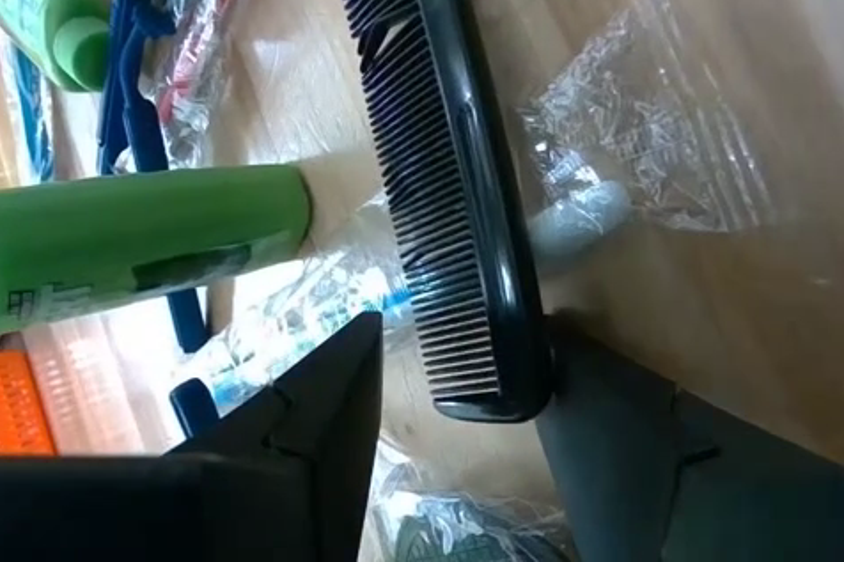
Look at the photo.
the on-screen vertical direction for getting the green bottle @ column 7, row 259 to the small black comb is up
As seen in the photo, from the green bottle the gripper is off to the right.
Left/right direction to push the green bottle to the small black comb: right.
